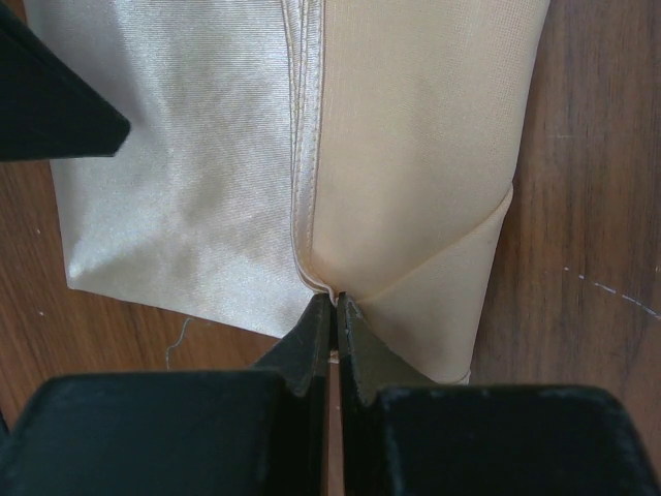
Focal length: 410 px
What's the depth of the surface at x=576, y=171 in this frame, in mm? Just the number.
120
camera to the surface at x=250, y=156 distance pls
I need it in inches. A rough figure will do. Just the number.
6
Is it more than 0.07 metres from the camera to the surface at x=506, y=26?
Yes
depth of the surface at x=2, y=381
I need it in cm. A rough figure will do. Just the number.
25
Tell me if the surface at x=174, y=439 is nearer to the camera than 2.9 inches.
Yes
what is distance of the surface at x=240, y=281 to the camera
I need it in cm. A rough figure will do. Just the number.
17
